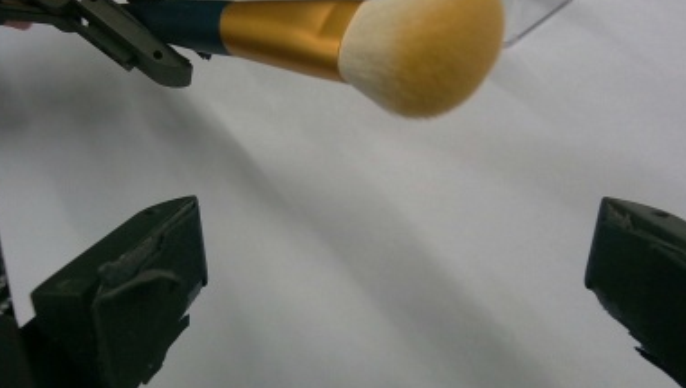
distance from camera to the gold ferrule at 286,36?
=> 11.0cm.
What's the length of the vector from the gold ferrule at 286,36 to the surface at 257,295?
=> 12.2cm.
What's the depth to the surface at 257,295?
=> 18.6cm.
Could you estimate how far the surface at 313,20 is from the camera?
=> 10.5cm.
